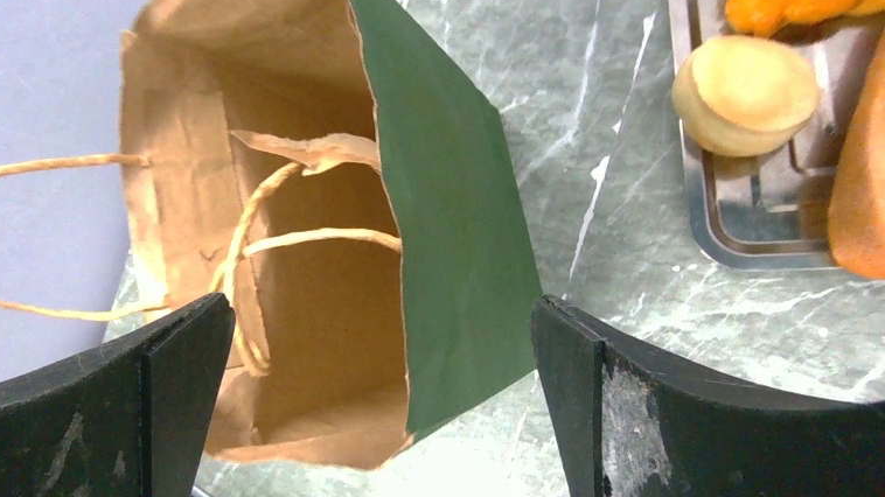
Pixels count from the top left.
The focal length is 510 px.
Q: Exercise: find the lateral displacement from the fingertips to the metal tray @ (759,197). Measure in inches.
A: It comes to 10.1 in right.
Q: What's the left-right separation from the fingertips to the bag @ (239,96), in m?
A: My estimate is 0.087 m left.
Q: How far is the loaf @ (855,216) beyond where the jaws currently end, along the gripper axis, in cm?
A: Around 11.7 cm to go.
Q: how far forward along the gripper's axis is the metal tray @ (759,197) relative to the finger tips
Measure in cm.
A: Roughly 16.8 cm ahead of the tips.
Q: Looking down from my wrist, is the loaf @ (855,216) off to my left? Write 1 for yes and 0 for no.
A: 0
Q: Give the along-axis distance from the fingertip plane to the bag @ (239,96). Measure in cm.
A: Approximately 17.1 cm.
